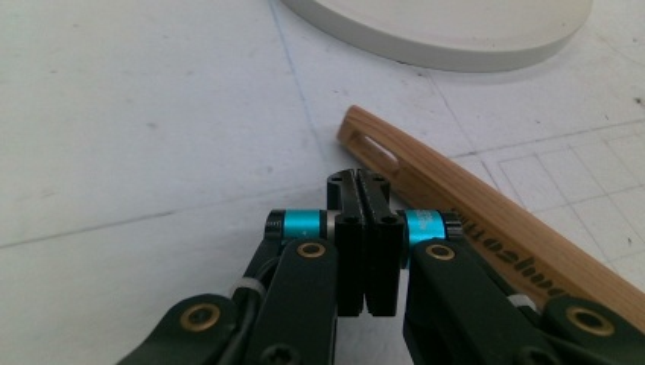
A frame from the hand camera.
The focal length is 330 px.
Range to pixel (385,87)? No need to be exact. About 15 cm
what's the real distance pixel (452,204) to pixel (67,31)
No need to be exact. About 18 cm
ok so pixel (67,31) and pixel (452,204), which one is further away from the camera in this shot Pixel (67,31)
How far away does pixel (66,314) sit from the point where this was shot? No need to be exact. About 9 cm
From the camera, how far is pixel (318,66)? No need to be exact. About 15 cm
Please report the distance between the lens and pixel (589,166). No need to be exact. About 14 cm
